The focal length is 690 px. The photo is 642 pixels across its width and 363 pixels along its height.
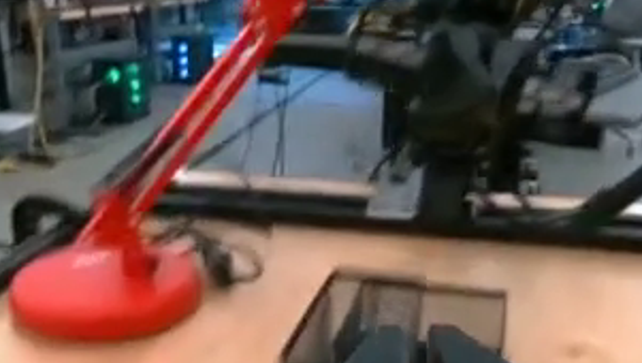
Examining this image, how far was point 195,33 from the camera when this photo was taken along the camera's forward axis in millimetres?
5349

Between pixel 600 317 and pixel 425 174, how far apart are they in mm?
245

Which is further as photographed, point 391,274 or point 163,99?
point 163,99

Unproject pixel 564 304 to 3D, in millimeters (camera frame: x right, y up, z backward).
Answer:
(204, -103, -565)

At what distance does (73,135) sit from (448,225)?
4.366 metres

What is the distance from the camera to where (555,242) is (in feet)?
2.278

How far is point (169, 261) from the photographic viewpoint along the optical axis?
575 millimetres

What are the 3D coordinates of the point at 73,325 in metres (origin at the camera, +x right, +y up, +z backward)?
(-0.176, -0.103, -0.493)

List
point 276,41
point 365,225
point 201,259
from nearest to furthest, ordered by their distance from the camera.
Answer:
point 276,41
point 201,259
point 365,225

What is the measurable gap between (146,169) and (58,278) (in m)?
0.109

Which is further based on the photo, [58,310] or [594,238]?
[594,238]

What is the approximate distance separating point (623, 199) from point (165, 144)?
0.442 metres

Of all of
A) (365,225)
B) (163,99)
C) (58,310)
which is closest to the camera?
(58,310)

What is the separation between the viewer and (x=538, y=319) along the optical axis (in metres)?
0.540

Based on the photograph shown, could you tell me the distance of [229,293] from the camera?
0.583m

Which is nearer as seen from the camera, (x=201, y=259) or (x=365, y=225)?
(x=201, y=259)

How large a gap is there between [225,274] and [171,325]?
0.273 feet

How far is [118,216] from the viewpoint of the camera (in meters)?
0.527

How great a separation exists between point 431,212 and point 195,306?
27.9 centimetres

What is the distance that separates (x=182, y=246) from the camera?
65.3cm

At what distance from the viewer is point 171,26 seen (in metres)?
5.353

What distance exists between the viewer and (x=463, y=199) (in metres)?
0.709

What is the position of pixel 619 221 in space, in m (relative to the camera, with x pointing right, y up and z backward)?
(0.314, -0.042, -0.711)
